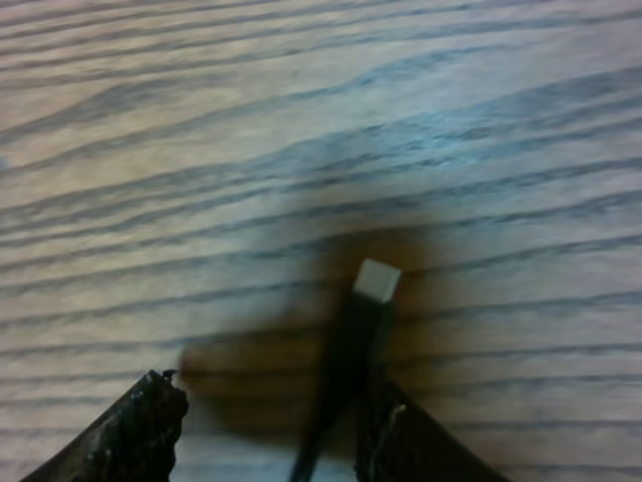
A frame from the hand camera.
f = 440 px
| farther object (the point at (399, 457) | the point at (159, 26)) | the point at (159, 26) |
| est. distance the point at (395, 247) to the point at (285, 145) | 4 cm |
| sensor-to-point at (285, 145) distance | 10 cm |
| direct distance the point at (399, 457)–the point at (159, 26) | 11 cm |
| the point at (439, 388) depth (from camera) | 10 cm |
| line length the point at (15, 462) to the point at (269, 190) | 10 cm |
